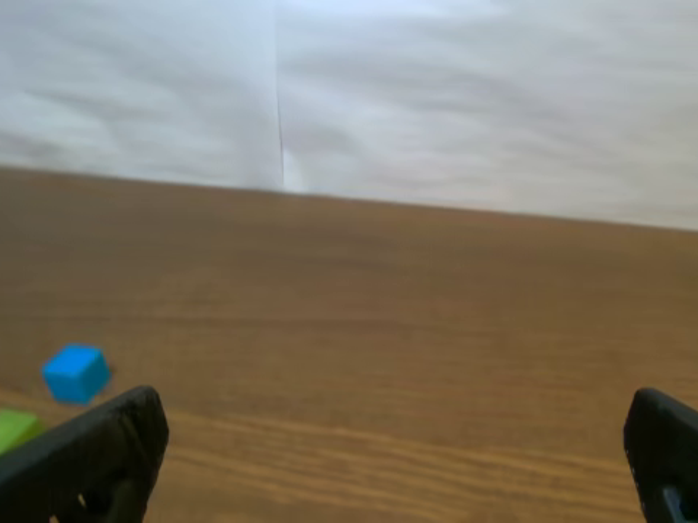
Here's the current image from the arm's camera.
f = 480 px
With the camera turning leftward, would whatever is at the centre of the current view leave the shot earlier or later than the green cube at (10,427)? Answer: Earlier.
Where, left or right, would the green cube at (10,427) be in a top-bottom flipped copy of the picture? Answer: Left.
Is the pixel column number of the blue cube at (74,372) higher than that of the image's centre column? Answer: No.
